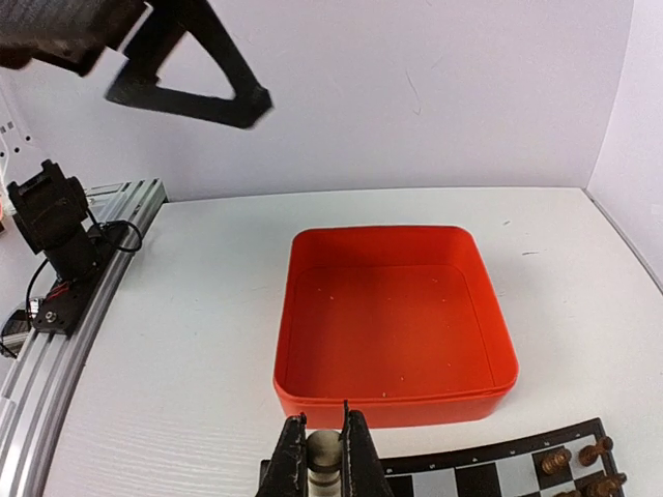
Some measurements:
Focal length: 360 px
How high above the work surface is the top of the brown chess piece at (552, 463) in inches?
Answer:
1.6 inches.
